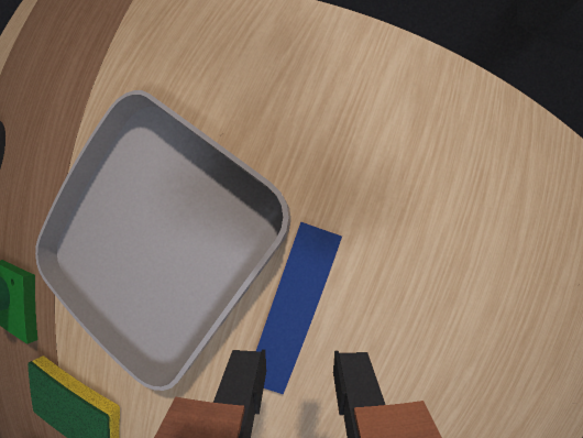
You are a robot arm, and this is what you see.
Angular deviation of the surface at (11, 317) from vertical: 90°
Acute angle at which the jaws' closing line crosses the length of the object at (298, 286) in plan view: 72°
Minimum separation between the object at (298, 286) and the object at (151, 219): 0.5 cm
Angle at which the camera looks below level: 86°
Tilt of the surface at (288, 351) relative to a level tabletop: 0°
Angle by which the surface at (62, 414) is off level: 0°
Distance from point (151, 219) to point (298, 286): 11.6 cm
